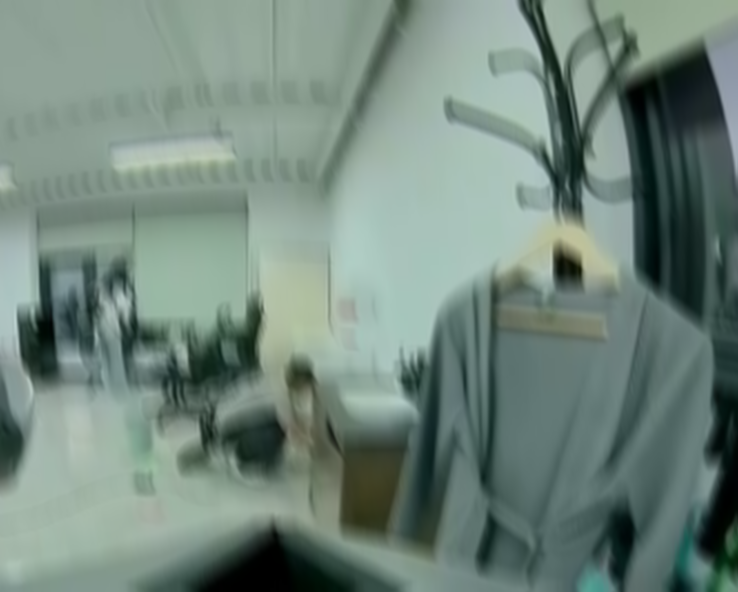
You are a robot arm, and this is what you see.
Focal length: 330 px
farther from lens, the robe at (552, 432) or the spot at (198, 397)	the spot at (198, 397)
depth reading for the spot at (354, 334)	2.31 m
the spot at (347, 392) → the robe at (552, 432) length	1.04 m
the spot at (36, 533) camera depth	0.84 m
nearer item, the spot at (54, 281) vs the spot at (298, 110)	the spot at (298, 110)
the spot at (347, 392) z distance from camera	1.42 m
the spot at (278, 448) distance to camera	1.89 m
